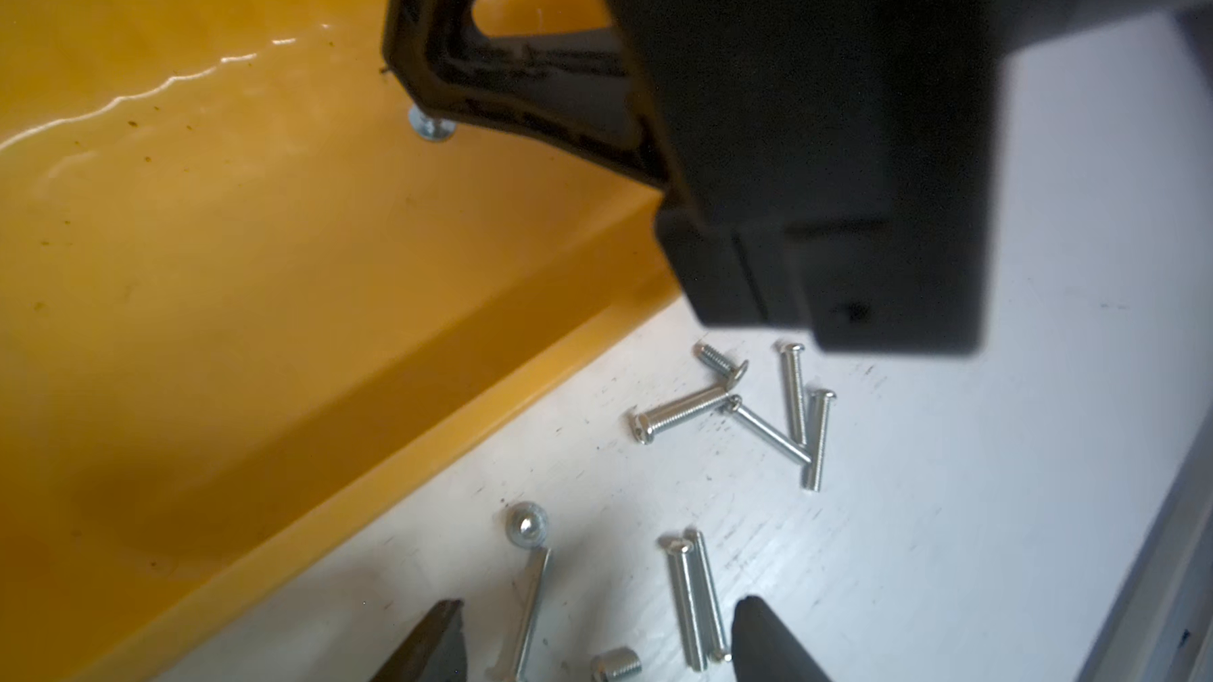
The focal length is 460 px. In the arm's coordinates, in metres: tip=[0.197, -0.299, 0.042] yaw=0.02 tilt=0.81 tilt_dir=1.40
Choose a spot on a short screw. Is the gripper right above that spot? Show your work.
Short screw: at (616, 670)
Where the gripper would land: (580, 594)
Offset right in the image ~ 0.010 m
Offset up in the image ~ -0.018 m
Image right, in the arm's axes = (cos(yaw), sin(yaw)) = (cos(0.02), sin(0.02)) = (1.000, 0.020)
Image up, in the arm's axes = (-sin(yaw), cos(yaw)) = (-0.020, 1.000)
Move = offset right * image right + offset up * image up = 0.010 * (1.000, 0.020) + (-0.018) * (-0.020, 1.000) = (0.010, -0.018) m
Target = tip + move = (0.197, -0.299) + (0.010, -0.018) = (0.207, -0.317) m
Length of the move = sqrt(0.010**2 + (-0.018)**2) = 0.021 m
Lined up (within 0.02 m)? 0.021 >= 0.02, so no
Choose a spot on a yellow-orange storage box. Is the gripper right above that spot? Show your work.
Yellow-orange storage box: at (172, 278)
Where the gripper would land: (580, 594)
Offset right in the image ~ -0.117 m
Offset up in the image ~ 0.079 m
Image right, in the arm's axes = (cos(yaw), sin(yaw)) = (cos(0.02), sin(0.02)) = (1.000, 0.020)
Image up, in the arm's axes = (-sin(yaw), cos(yaw)) = (-0.020, 1.000)
Move = offset right * image right + offset up * image up = -0.117 * (1.000, 0.020) + 0.079 * (-0.020, 1.000) = (-0.119, 0.077) m
Target = tip + move = (0.197, -0.299) + (-0.119, 0.077) = (0.078, -0.222) m
Length of the move = sqrt((-0.119)**2 + 0.077**2) = 0.142 m
Lined up (within 0.02 m)? 0.142 >= 0.02, so no
